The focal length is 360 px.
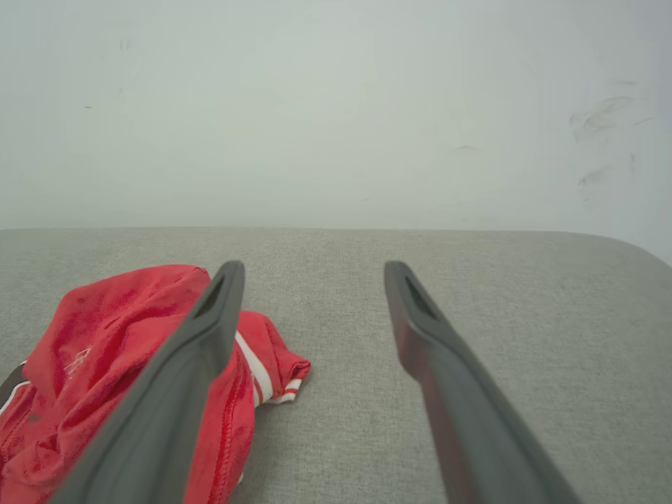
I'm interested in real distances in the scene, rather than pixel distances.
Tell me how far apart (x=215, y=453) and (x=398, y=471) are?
10.7 cm

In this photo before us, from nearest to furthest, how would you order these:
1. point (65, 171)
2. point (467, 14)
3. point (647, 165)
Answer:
point (467, 14) < point (647, 165) < point (65, 171)

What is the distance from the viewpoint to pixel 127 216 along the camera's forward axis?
67.6cm

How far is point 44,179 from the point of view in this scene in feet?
2.135

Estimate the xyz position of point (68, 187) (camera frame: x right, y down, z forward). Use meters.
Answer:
(-0.530, -0.128, 0.656)

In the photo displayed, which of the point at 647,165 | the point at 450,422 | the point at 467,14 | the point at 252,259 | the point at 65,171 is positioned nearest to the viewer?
the point at 450,422

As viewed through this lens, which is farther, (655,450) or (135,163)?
(135,163)

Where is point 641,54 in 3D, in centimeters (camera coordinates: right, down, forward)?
(42.4, -27.4, 49.3)

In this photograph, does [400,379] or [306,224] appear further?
[306,224]

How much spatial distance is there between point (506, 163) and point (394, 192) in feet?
0.590

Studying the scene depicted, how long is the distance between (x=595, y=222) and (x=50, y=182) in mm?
1013

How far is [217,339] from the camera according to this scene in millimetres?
79

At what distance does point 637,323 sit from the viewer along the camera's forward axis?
12.40 inches

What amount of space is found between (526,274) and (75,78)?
0.736m

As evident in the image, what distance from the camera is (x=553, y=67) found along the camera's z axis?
51.0 centimetres

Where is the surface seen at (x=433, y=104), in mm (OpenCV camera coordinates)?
(149, -225, 545)

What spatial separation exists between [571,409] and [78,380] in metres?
0.299

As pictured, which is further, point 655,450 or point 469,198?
point 469,198

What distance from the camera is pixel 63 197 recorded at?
667mm

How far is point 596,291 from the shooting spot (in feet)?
1.166

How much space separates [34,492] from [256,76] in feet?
1.807

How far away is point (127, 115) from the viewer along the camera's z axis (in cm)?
58.0

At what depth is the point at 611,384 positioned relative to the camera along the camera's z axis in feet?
0.849
